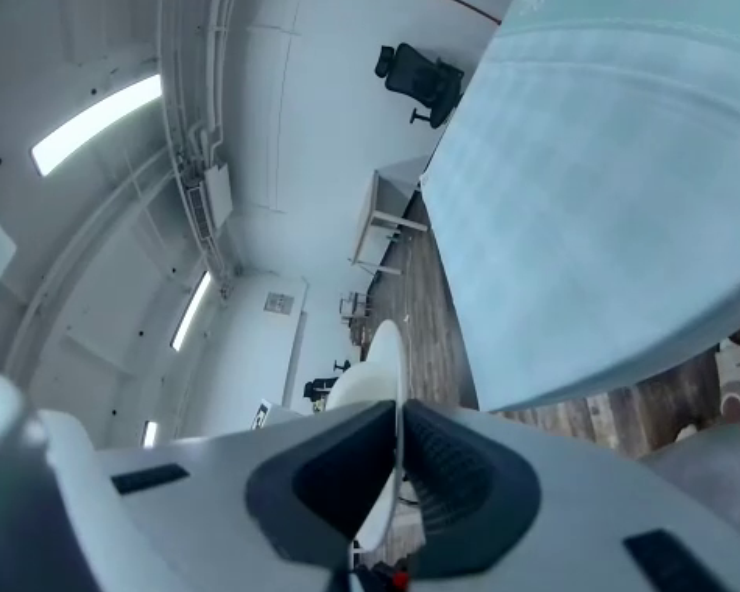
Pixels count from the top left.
How much more distant from the viewpoint is the surface at (x=349, y=345) than the surface at (x=359, y=147)? Measure in metres. Digits only.
=> 1.91
Checking: how far is the surface at (x=231, y=178) from my camera right now? Measure in metres. Digits only.
=> 3.29
is the surface at (x=192, y=355) closer than 1.6 m to the camera
=> No
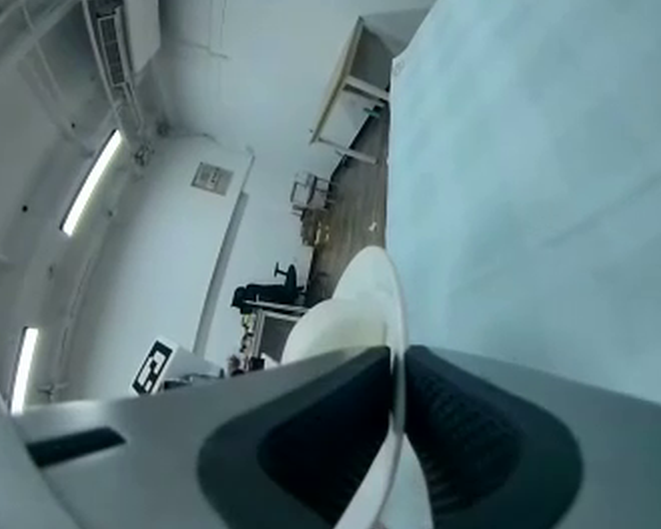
How much more distant from the viewpoint is the surface at (x=263, y=121) than the surface at (x=227, y=75)? Measure in metres. Digits only.
=> 0.65
Checking: how far is the surface at (x=159, y=293) from my camera right now? Measure in metres. Digits only.
=> 4.07
is the surface at (x=257, y=311) closer than 2 m to the camera
=> No
